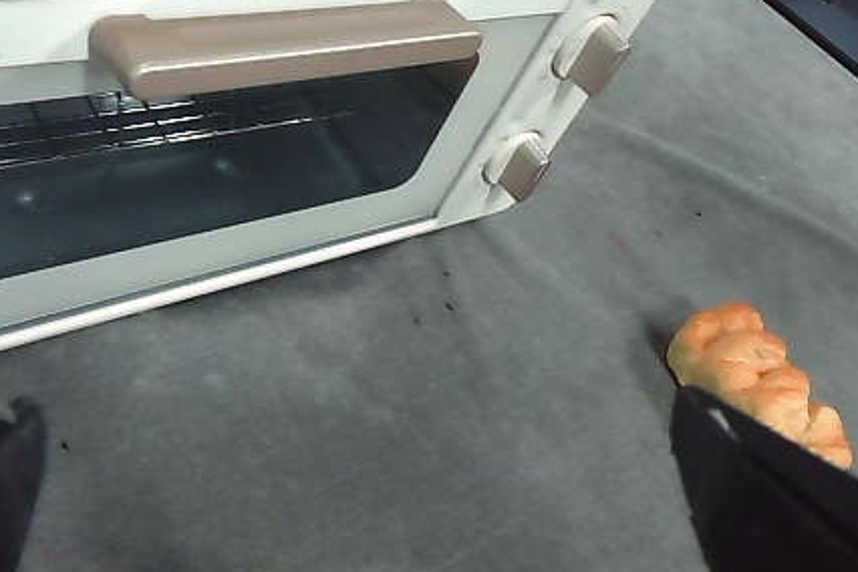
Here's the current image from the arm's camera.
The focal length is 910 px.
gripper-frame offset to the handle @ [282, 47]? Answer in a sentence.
The fingertips will meet the handle @ [282, 47] after a gripper-frame move of 0.025 m to the left, 0.018 m up and 0.166 m forward.
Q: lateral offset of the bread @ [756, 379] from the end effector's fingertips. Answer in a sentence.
Centering the tool tip on the bread @ [756, 379] calls for a sideways translation of 0.203 m to the right.
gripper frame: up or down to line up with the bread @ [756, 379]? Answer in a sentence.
For pointing at the bread @ [756, 379], the required vertical shift in the gripper's own frame is down.
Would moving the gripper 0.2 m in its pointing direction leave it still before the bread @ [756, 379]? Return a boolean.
True
